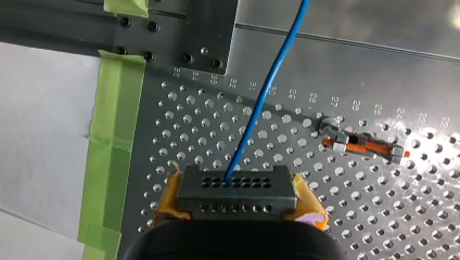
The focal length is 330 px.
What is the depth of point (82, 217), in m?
0.371
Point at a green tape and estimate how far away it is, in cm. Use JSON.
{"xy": [122, 69], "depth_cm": 34.5}
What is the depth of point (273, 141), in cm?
32.7
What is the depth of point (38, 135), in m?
0.372
